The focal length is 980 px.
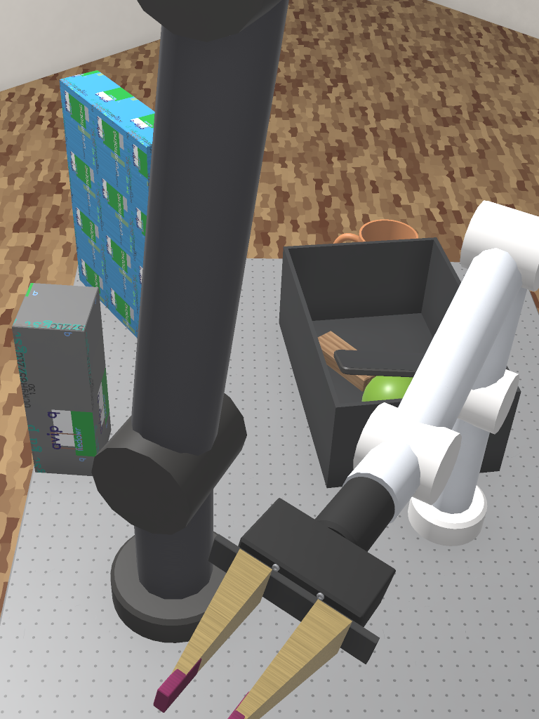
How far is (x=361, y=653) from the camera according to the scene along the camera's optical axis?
61.7cm

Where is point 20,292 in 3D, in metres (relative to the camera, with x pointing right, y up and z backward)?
(-0.680, 0.183, -2.670)

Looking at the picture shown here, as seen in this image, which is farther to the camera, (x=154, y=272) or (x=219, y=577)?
(x=219, y=577)

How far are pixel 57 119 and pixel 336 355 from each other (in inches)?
103.64

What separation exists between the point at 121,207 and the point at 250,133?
0.579m

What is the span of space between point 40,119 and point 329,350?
2.555 meters

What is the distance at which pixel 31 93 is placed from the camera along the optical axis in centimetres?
362.3

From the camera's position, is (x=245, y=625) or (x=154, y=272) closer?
(x=154, y=272)

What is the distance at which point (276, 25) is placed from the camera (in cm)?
56.4

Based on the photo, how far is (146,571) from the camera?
900 millimetres

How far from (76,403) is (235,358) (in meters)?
0.285

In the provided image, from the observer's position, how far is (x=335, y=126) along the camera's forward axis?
351.4 cm

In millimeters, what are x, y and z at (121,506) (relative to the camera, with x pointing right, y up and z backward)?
(-125, -124, -828)

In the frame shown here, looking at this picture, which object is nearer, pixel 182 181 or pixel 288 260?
pixel 182 181

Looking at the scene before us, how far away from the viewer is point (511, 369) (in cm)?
124.6

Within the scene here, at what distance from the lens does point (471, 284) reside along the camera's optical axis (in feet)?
2.642

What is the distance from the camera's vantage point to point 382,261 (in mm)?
1260

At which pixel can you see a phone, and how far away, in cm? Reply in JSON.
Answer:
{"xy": [377, 363], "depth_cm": 109.9}
